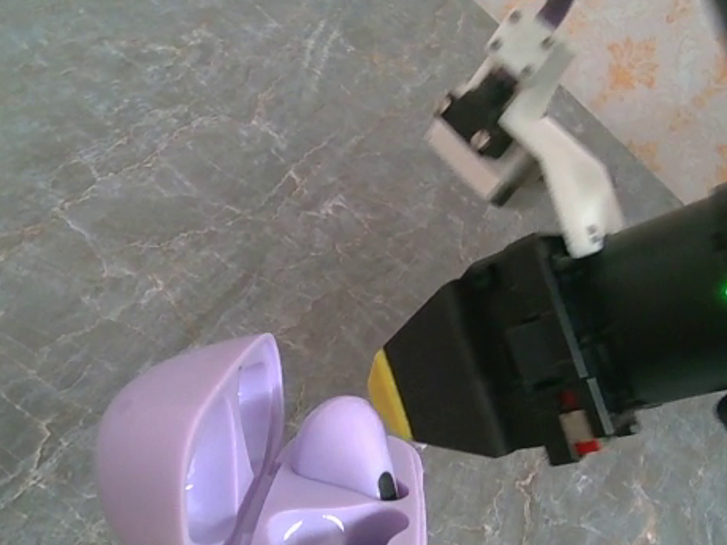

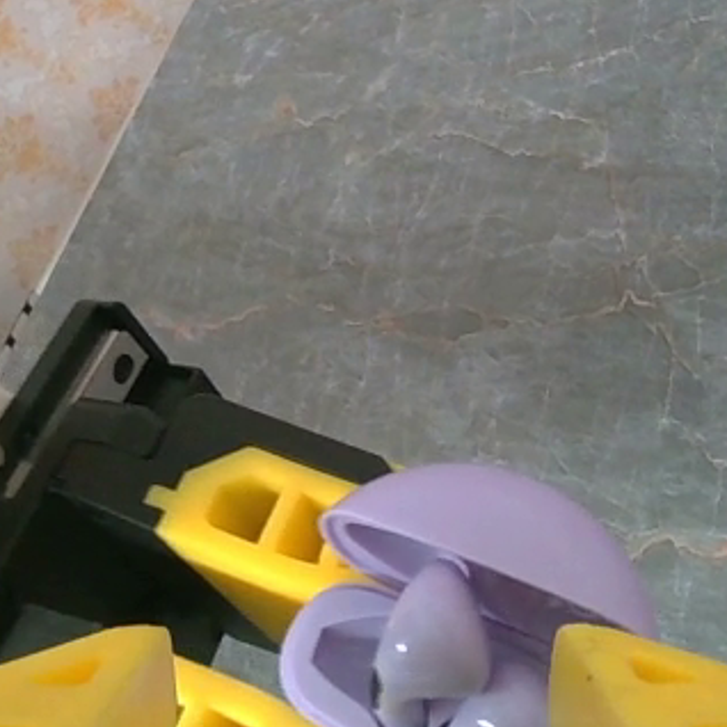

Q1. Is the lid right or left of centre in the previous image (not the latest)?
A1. left

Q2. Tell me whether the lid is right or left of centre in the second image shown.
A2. right

